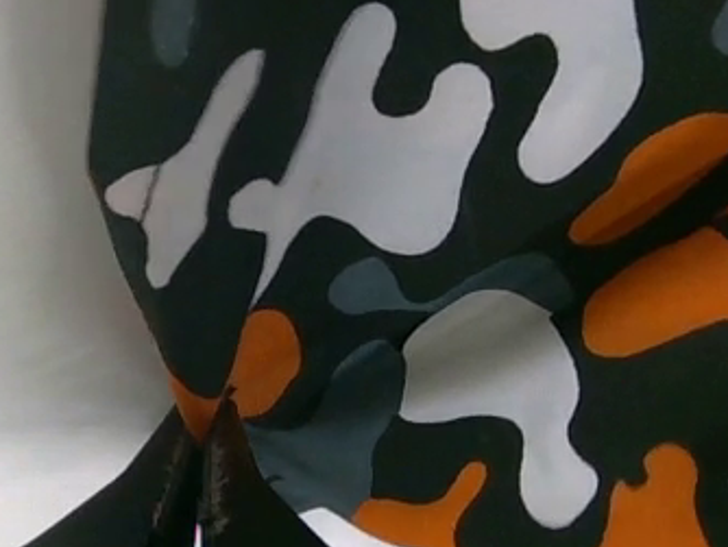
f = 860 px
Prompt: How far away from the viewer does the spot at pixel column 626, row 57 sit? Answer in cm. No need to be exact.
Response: ~13 centimeters

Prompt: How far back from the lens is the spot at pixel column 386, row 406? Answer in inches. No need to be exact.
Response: ~6 inches

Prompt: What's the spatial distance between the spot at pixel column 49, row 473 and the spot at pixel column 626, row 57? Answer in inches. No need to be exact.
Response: ~5 inches

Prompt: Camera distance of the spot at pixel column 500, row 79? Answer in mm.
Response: ~125 millimeters

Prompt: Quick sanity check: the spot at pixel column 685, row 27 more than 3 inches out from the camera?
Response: yes

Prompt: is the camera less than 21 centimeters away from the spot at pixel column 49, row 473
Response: yes

